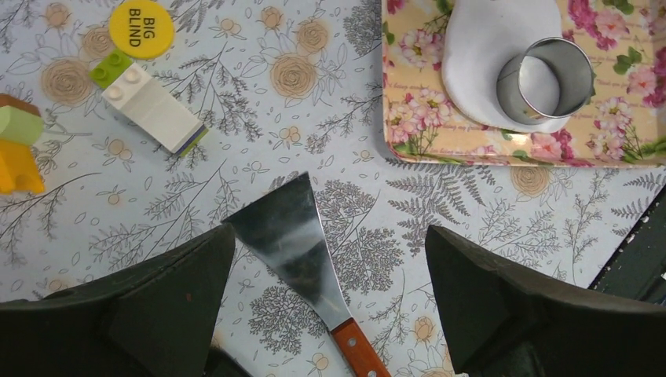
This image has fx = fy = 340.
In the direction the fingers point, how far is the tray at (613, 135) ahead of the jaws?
About 6.8 in along the axis.
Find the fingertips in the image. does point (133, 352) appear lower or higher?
Point (133, 352) is lower in the image.
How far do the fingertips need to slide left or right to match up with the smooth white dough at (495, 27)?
Maybe 5.9 in right.
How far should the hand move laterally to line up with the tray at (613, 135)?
Maybe 10.9 in right.
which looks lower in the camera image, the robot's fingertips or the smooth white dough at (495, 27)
In the camera image, the robot's fingertips appear lower than the smooth white dough at (495, 27).
